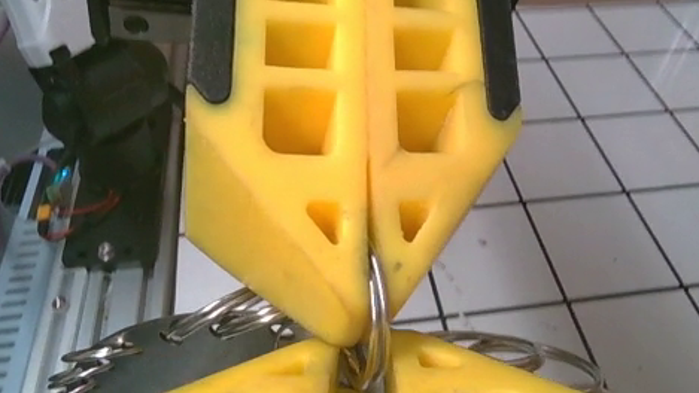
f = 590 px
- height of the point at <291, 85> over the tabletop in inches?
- 13.7 inches
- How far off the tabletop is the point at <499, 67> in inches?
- 13.5 inches
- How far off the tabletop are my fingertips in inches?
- 12.3 inches
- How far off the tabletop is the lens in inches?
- 15.9 inches
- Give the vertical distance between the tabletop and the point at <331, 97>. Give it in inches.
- 13.6 inches
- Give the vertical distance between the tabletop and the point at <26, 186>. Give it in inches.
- 0.0 inches
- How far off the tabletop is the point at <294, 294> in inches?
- 12.8 inches
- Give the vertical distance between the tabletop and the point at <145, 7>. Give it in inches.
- 12.8 inches
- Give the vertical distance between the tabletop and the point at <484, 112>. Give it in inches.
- 13.4 inches
